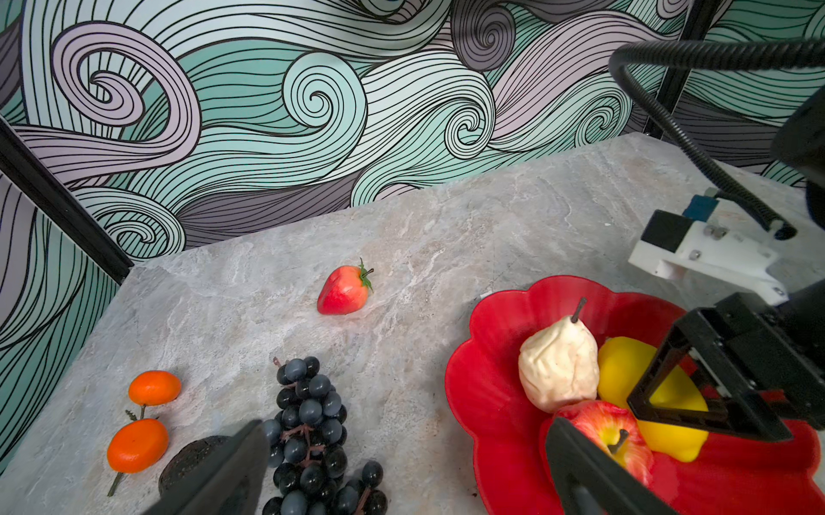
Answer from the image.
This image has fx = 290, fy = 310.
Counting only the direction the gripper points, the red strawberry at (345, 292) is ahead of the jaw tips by 24.6 centimeters.
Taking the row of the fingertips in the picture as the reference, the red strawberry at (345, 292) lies above it.
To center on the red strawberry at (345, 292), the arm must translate left.
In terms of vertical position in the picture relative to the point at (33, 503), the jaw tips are further up.
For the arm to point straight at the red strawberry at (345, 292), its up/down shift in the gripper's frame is 10.7 centimeters down.
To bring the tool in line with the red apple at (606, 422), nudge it right.
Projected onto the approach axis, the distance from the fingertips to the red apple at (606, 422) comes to 7.1 centimeters.
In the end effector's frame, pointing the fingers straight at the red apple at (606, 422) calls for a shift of 14.0 centimeters right and 9.8 centimeters down.
